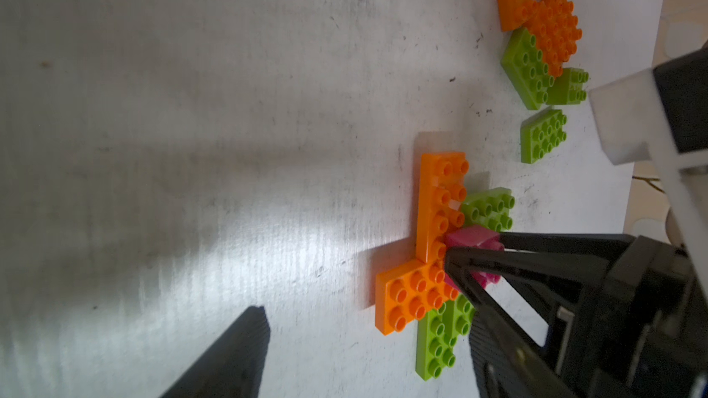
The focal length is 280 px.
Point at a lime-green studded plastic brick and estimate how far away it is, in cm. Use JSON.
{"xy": [525, 67], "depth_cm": 22.8}
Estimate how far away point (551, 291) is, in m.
0.138
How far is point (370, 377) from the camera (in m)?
0.186
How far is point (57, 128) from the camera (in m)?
0.088
